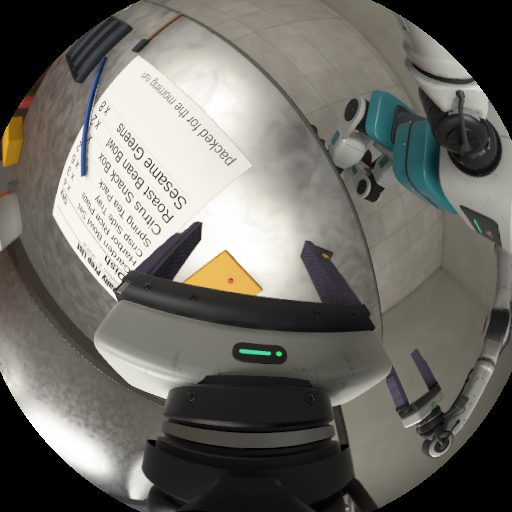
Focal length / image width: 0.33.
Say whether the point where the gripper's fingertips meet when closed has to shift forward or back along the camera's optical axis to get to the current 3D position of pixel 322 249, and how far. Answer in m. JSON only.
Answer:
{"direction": "forward", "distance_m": 0.126}

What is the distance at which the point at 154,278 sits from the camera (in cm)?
7.4

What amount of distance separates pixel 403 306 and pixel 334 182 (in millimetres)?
2270

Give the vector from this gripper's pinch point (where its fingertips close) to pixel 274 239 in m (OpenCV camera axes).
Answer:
(0.040, -0.012, 0.124)

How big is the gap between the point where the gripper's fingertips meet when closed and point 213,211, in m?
0.140

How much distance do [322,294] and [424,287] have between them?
2556 millimetres

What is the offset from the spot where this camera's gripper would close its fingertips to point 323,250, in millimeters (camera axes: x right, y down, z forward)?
(144, 9, 126)

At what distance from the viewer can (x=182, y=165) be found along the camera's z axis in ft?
0.850

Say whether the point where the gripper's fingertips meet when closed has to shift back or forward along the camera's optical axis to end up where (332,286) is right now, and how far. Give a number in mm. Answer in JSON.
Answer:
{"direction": "back", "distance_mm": 81}

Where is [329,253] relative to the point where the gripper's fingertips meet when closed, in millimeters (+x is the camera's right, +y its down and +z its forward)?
(160, 15, 129)

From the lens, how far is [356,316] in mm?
76

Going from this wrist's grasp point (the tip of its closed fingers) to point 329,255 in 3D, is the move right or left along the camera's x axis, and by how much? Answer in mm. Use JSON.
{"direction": "right", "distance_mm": 161}

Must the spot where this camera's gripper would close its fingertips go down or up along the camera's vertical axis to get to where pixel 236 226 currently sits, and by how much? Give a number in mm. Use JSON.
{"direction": "up", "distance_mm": 36}

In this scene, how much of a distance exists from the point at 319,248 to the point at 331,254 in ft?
0.110

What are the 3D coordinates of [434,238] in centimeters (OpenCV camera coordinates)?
(212.4, -20.8, 119.7)

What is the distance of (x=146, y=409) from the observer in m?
1.034

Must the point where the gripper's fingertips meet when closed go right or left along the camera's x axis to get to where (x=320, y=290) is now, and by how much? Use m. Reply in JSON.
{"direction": "right", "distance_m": 0.062}

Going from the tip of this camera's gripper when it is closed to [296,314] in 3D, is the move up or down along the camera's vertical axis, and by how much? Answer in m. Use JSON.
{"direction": "down", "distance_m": 0.047}

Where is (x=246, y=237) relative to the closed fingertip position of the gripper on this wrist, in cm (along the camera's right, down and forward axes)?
(-1.5, -1.6, 12.3)

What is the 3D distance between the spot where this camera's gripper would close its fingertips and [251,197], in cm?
12.2
